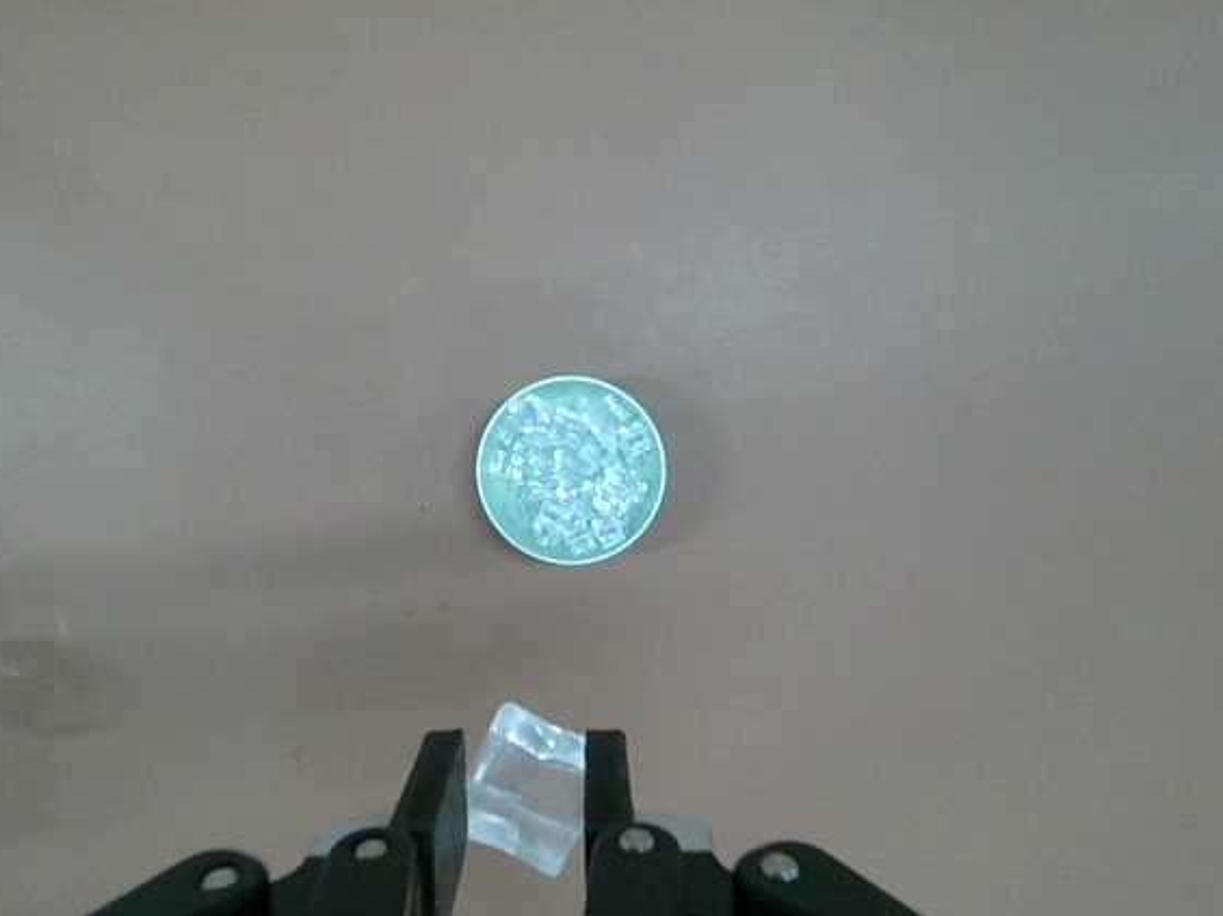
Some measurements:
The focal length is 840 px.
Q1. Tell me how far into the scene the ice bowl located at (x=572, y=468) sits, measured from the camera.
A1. 0.609 metres, roughly.

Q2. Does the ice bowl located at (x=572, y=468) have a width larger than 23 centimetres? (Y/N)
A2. N

